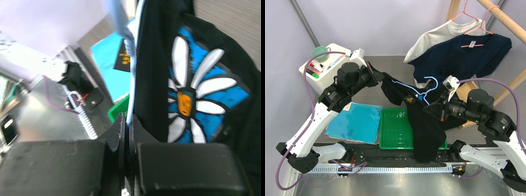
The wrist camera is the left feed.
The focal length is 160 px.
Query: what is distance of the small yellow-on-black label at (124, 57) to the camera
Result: 621 mm
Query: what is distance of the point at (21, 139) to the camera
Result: 697 mm
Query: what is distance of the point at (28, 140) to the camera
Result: 680 mm
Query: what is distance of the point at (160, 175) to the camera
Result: 30 mm
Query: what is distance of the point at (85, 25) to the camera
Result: 794 mm
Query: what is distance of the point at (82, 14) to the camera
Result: 751 mm
